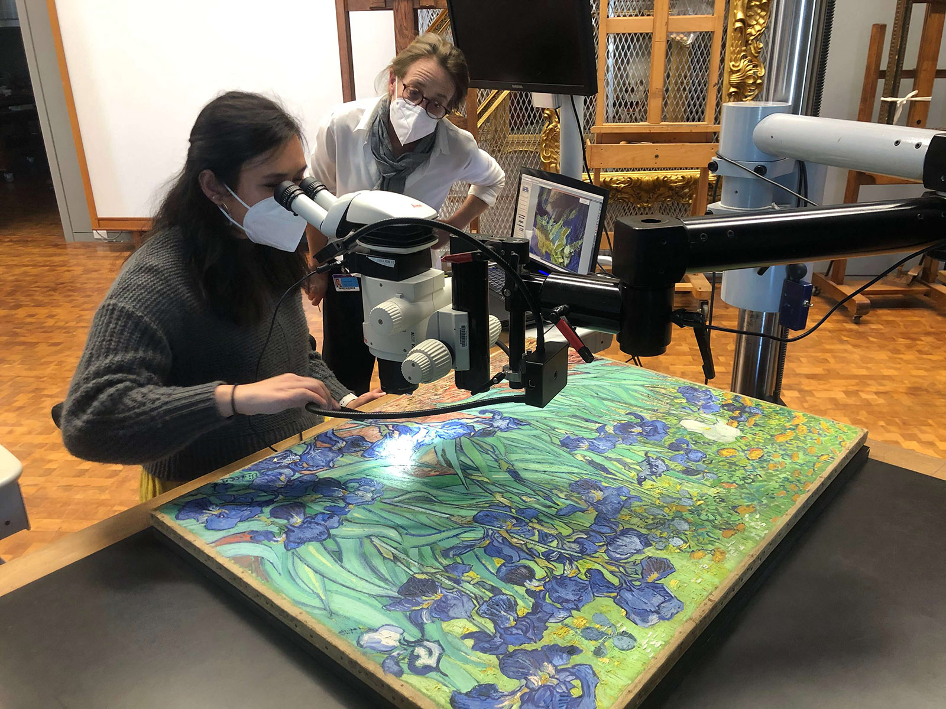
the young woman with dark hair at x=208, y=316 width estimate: 0.42 meters
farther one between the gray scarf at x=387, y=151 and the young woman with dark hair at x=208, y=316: the gray scarf
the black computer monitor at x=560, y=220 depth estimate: 1.94 meters
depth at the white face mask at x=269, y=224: 1.50 meters
